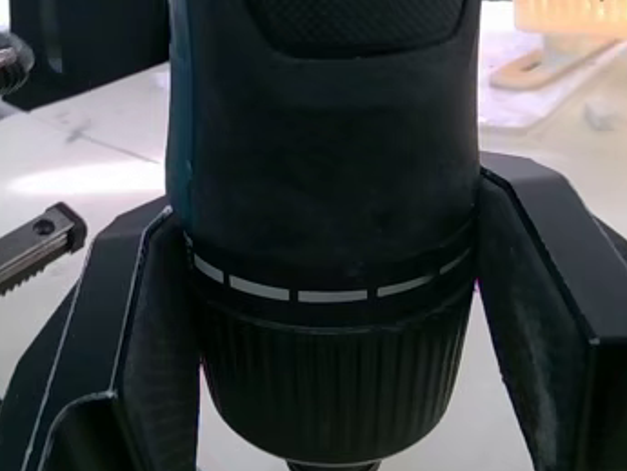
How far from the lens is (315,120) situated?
71 millimetres

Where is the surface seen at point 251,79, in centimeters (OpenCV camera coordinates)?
(-0.6, -1.6, 7.0)

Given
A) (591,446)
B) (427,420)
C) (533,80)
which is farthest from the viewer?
(533,80)

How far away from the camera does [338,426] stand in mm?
91

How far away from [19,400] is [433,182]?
0.05m

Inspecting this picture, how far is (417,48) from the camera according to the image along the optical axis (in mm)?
71

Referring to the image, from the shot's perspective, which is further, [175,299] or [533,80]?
[533,80]

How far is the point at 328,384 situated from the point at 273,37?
4.2cm

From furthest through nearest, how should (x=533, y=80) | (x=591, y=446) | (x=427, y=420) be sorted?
(x=533, y=80) > (x=427, y=420) > (x=591, y=446)

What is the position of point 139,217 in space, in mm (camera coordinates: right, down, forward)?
(-21, -2, 85)

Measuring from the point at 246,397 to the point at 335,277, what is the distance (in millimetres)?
24

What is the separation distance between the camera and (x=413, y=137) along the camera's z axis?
7.4 cm

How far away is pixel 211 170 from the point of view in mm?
76

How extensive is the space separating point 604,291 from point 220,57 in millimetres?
42

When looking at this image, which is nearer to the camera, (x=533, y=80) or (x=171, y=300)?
(x=171, y=300)

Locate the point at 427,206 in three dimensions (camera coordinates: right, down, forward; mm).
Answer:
(12, -3, 79)

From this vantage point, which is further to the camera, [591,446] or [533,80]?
[533,80]

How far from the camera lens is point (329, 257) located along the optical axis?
7.8 centimetres

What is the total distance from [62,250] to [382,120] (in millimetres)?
139

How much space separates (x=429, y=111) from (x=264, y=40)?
1.9cm

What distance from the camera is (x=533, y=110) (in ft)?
1.54

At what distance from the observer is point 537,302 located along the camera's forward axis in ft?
0.23

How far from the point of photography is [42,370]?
6.5 centimetres
